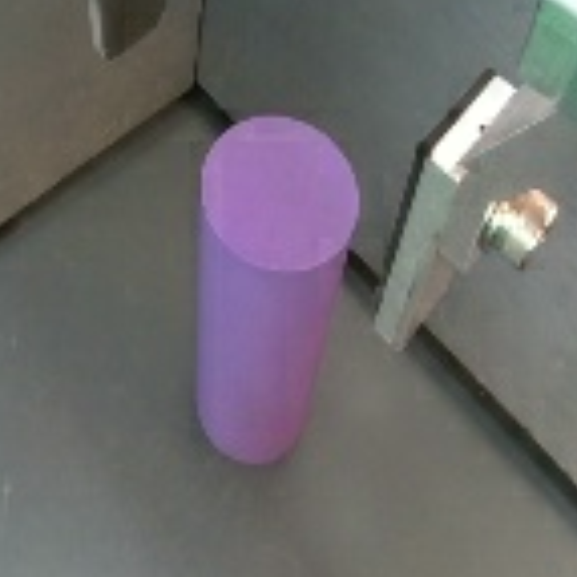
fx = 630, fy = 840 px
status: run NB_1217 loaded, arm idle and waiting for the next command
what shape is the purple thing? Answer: a tall cylinder
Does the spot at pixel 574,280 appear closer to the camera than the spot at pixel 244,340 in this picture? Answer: No
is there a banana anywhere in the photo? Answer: no, there's no banana in view.
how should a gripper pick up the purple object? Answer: close the jaws gently around its sides and lift it straight up so it doesn't tip over.
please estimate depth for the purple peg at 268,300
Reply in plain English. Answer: The camera sees the purple peg at 268,300 at a depth of 0.193 meters.
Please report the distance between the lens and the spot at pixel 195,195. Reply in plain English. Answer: The image puts the spot at pixel 195,195 at a depth of 0.328 meters.
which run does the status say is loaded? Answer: the loaded run is NB_1217.
